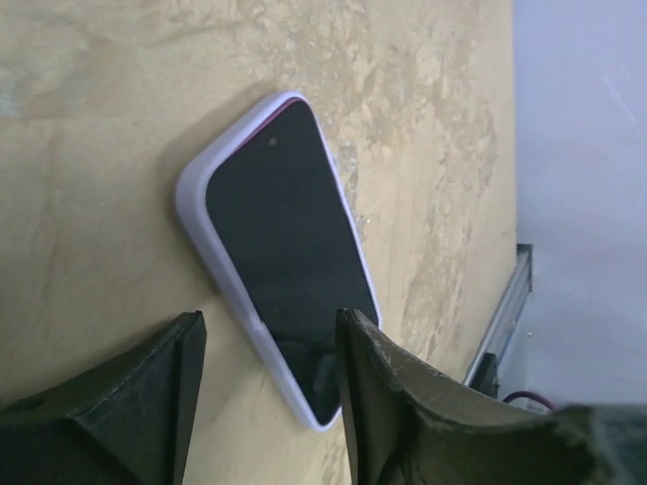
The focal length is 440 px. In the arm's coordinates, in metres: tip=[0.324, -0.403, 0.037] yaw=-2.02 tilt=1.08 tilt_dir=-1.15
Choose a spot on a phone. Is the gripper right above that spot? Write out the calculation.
Phone: pixel (265, 217)
Where the gripper would land: (238, 312)
Error right in the image ≈ 0.010 m
Error up in the image ≈ 0.035 m
Image right, in the arm's axes = (cos(yaw), sin(yaw)) = (cos(-2.02), sin(-2.02)) = (-0.434, -0.901)
Image up, in the arm's axes = (-sin(yaw), cos(yaw)) = (0.901, -0.434)
Move = error right · image right + error up · image up = 0.010 · (-0.434, -0.901) + 0.035 · (0.901, -0.434) = (0.027, -0.024) m
Target = tip + move = (0.324, -0.403) + (0.027, -0.024) = (0.351, -0.427) m
Distance to move = √(0.027² + (-0.024)²) = 0.036 m
Lined up (within 0.02 m)? 0.036 ≥ 0.02, so no
